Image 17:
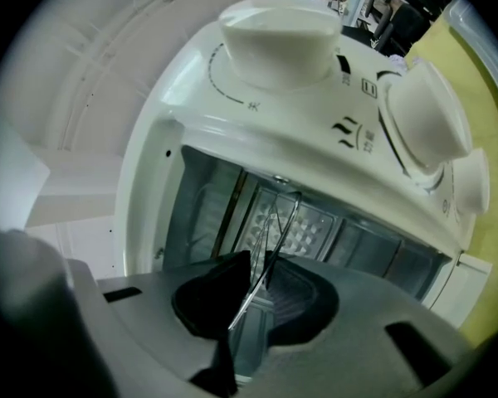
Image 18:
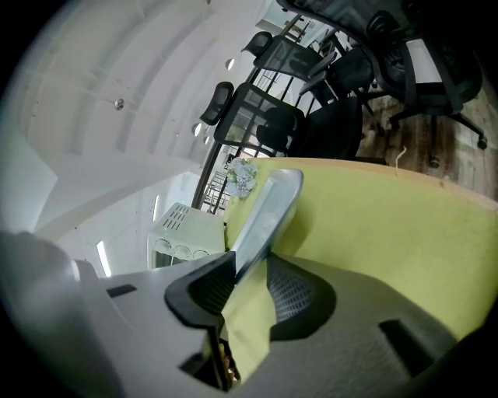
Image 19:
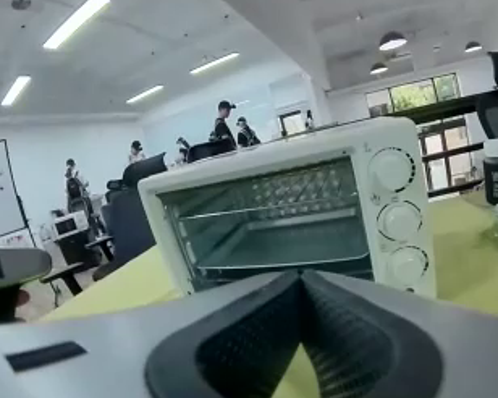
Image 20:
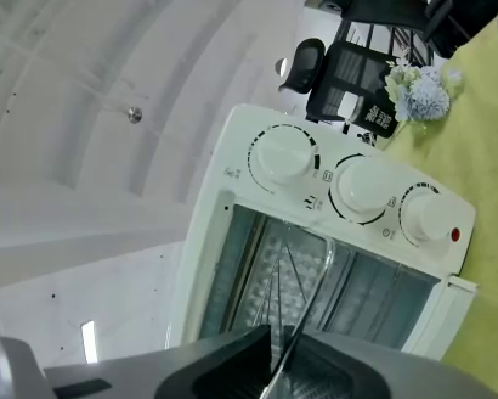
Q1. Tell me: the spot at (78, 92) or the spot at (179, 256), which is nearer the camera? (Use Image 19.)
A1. spot at (179, 256)

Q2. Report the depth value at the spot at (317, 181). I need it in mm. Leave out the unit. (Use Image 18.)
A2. 156

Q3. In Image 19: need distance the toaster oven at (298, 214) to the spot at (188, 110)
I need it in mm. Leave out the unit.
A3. 5871

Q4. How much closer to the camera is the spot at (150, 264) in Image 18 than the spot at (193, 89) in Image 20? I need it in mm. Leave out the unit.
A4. 3312

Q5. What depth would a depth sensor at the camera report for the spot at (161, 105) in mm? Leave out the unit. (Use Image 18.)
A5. 2497

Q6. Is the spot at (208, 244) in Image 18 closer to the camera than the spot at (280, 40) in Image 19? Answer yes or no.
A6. Yes

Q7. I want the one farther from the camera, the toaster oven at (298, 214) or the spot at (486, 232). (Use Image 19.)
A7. toaster oven at (298, 214)

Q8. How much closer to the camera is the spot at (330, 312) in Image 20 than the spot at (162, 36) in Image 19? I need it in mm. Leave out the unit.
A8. 3528

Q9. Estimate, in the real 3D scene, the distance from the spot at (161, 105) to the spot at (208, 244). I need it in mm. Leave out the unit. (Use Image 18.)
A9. 4374

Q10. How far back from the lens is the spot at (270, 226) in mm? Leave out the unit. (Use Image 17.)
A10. 290

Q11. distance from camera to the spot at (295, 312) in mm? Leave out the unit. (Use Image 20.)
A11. 352

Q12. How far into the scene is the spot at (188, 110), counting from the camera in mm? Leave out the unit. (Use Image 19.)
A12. 5794

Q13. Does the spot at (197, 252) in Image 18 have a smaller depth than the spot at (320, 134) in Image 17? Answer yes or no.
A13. No

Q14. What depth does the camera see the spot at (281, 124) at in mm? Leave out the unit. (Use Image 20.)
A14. 142

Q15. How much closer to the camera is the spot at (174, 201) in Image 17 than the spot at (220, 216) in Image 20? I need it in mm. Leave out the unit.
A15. 91

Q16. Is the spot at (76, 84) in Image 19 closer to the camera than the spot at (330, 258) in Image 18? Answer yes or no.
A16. No

